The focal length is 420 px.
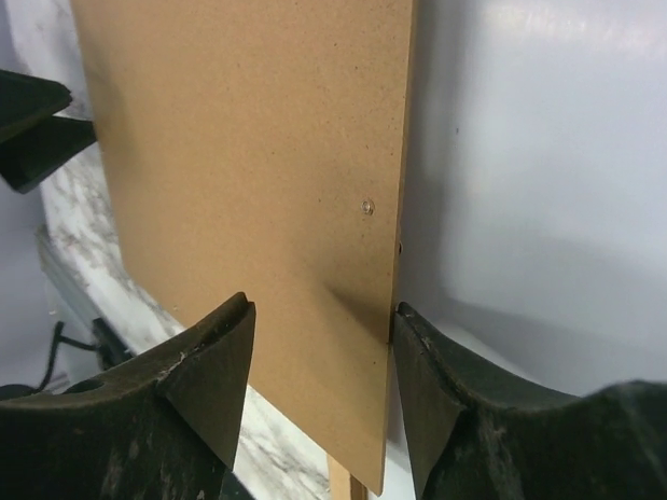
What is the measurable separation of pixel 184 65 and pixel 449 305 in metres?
0.170

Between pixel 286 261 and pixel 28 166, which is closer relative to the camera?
pixel 286 261

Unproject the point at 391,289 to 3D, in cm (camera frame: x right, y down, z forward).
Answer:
(2.0, 1.4, 14.8)

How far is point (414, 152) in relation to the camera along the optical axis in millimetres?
151

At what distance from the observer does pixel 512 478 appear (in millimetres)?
53

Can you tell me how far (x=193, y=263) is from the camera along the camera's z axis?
0.869 feet

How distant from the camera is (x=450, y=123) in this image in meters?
0.139

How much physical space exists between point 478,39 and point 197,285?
212mm

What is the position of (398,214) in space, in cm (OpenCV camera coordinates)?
(2.1, -1.1, 13.8)

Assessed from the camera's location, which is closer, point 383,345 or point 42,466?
point 42,466

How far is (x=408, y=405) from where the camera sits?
116 millimetres

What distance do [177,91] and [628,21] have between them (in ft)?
0.646

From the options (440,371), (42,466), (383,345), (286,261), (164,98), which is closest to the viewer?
(42,466)

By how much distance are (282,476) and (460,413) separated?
26.8 cm

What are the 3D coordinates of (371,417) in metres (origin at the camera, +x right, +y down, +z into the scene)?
(0.016, 0.070, 0.174)

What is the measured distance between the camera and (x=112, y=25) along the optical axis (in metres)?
0.259

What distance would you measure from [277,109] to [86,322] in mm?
496

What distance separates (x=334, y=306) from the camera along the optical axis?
17.3 cm

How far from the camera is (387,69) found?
12.6cm

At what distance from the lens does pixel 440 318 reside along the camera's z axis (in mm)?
163

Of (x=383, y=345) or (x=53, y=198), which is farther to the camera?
(x=53, y=198)

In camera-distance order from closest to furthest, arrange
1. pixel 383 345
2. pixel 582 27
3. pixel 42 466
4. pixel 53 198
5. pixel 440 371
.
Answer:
1. pixel 42 466
2. pixel 440 371
3. pixel 582 27
4. pixel 383 345
5. pixel 53 198

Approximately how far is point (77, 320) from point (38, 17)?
0.367 meters
